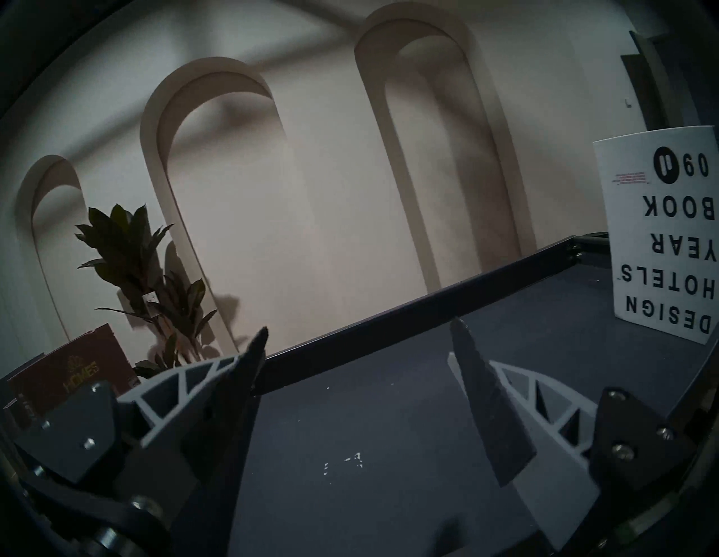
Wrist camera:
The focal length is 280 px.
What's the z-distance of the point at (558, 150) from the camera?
around 61.3in
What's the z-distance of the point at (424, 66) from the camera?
around 62.1in
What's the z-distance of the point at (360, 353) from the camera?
around 17.3in
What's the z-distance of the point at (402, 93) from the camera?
around 63.0in
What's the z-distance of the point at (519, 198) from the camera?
around 65.6in
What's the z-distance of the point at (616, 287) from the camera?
around 11.3in
